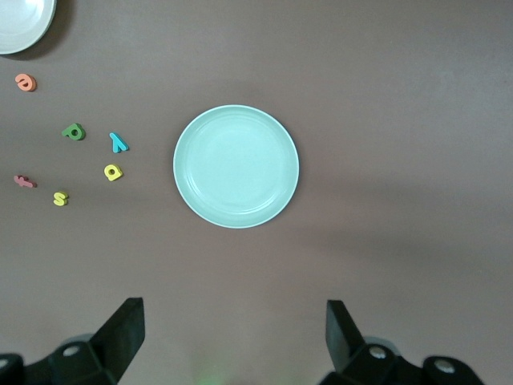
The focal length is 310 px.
- Gripper vs the green plate at x=236, y=166 in the camera picture: move up or move down to point straight at it?
(1) up
(2) down
- (1) up
- Work out how far left or right the green plate at x=236, y=166 is from the claw.
(1) left by 2 cm
(2) right by 2 cm
- (1) left by 2 cm
